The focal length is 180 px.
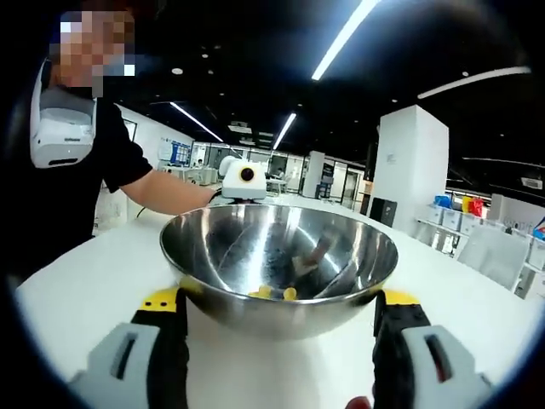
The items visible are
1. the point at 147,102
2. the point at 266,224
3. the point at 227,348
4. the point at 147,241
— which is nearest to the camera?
the point at 227,348

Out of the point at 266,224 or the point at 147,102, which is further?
the point at 147,102

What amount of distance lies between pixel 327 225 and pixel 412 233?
278.9cm

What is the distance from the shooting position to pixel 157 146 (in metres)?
5.202

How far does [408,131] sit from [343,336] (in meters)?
3.132

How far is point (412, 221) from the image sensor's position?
218.9 centimetres

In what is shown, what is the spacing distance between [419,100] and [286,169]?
15.652ft

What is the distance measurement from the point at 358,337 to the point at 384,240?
0.491 ft

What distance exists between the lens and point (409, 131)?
217.5cm

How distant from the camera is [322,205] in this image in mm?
1402

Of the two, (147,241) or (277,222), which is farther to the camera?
(147,241)

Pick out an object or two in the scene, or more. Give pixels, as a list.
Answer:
- yellow candies [290, 293]

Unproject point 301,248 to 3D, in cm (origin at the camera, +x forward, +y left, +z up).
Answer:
(21.3, -2.4, -5.2)

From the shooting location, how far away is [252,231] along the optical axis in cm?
21.8

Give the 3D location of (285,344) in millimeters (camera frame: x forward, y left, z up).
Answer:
(164, -5, -163)

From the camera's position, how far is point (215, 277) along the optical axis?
165mm

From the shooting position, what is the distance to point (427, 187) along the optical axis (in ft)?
7.108

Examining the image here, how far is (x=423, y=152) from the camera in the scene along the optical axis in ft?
6.803
